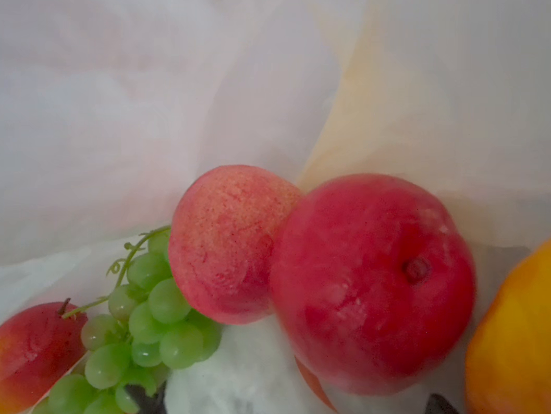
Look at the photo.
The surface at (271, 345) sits 15.6 centimeters from the camera.
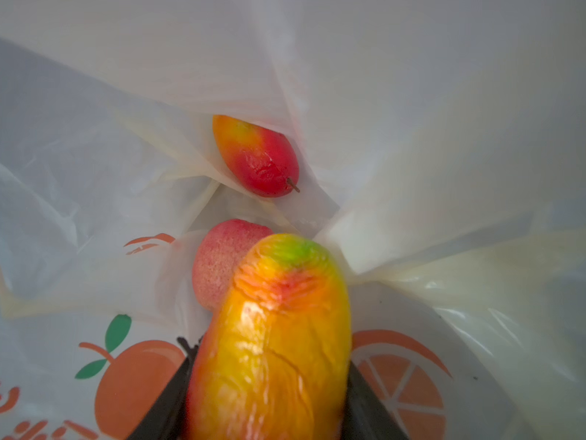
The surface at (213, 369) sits 6.3 centimeters from the camera.
